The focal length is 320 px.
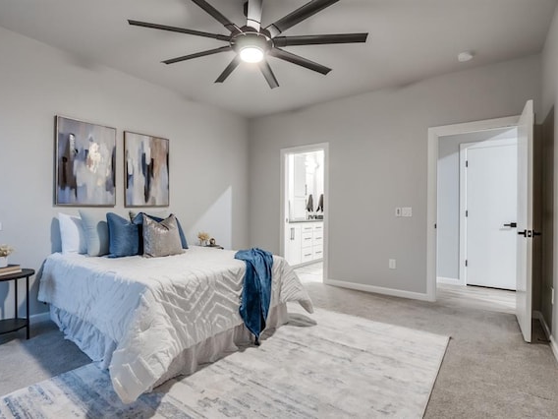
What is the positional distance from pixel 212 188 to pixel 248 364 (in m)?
3.16

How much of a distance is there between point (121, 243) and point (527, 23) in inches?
161

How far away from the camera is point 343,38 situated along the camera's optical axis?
2.30m

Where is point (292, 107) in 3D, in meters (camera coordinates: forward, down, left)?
(5.08, -1.60, -0.20)

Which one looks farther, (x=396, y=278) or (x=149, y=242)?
(x=396, y=278)

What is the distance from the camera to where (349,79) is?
3.99 metres

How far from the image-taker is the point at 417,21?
2764mm

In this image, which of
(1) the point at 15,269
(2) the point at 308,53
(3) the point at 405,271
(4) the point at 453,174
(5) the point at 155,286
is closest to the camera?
(5) the point at 155,286

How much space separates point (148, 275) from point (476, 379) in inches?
89.4

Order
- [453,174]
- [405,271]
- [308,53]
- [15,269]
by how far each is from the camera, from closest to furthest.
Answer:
[15,269] < [308,53] < [405,271] < [453,174]

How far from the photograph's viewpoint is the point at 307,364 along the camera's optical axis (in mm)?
2299

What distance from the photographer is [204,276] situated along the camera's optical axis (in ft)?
7.61

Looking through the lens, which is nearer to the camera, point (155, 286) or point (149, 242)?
point (155, 286)

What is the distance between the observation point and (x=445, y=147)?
16.3ft

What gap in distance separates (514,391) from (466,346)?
2.22ft

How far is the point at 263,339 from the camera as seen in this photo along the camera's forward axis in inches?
107

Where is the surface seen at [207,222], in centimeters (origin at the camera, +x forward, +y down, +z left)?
(489, 20, 109)

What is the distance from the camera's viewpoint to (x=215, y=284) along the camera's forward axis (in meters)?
2.38

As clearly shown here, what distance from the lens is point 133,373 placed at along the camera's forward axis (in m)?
1.67

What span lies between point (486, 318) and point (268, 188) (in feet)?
11.4

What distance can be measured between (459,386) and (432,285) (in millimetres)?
2055

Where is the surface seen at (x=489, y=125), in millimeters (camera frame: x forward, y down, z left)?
(3612, -922, -2309)

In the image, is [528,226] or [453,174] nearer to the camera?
[528,226]
